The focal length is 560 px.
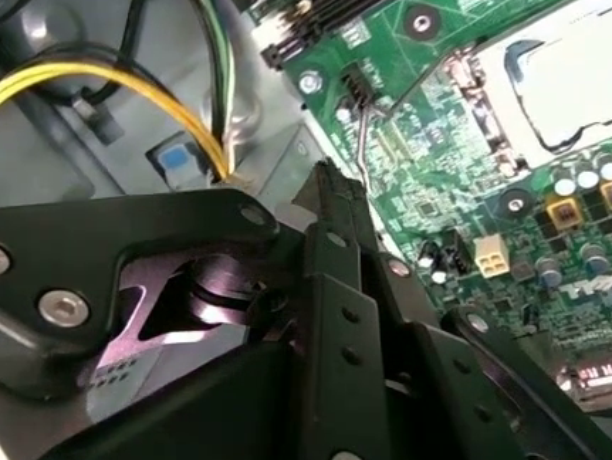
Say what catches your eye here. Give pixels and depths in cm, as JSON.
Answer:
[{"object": "cpu", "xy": [602, 48], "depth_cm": 17.0}]

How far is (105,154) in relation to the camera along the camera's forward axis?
0.259 metres

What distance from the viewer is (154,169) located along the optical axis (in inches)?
10.13

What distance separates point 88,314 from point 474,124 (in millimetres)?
160

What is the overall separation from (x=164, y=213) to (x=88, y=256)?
0.021m

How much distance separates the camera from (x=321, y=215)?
135 millimetres

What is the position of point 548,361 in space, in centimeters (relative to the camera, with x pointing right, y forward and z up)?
(9.9, 23.0, -5.3)

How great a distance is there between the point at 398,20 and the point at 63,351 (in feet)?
0.513

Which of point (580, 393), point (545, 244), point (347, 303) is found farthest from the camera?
point (580, 393)

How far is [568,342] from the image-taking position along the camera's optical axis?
0.241m

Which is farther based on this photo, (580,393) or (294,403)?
(580,393)

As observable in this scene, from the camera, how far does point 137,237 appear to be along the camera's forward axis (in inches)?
3.62

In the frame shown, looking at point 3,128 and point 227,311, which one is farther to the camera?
point 3,128

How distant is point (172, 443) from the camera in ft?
0.211

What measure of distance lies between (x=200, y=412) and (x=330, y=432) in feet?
0.054

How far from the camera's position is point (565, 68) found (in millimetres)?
175

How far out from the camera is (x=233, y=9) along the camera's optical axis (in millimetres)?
202

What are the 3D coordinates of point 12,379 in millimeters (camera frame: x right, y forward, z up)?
(-37, 69, -19)
